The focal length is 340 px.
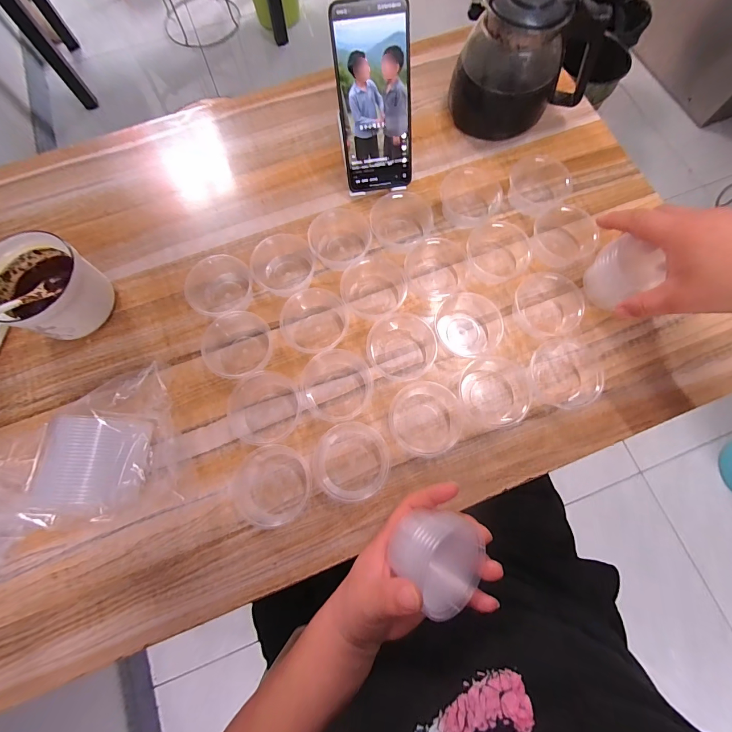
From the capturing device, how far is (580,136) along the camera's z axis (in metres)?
0.44

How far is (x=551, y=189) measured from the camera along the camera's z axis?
42.3cm

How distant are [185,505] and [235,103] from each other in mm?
521

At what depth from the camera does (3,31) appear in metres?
1.21

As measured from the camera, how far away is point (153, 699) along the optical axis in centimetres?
87.4

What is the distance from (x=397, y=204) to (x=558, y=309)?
0.730ft

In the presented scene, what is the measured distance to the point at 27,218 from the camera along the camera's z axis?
416 mm

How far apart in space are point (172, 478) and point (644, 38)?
2.33 meters

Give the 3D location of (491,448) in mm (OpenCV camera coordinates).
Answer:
(126, 83, 343)

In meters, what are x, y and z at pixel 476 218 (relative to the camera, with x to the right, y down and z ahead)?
(0.132, -0.176, 0.408)

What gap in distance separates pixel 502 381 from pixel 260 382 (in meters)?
0.25

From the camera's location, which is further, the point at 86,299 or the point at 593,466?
the point at 593,466

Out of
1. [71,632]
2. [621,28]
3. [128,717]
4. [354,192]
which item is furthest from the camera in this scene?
[621,28]

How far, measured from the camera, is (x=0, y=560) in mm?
305

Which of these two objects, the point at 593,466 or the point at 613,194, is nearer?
the point at 613,194

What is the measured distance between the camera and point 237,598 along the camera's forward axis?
0.31m

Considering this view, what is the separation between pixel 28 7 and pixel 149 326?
6.050 ft

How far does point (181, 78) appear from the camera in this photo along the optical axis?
160.8cm

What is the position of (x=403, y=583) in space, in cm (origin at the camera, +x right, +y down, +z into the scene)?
(2.6, 14.9, 23.4)

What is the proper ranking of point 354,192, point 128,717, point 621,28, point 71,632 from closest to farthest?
point 71,632 → point 354,192 → point 128,717 → point 621,28

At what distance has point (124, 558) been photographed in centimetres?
32.0

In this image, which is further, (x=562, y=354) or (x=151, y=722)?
(x=151, y=722)

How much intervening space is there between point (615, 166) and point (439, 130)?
0.23 meters
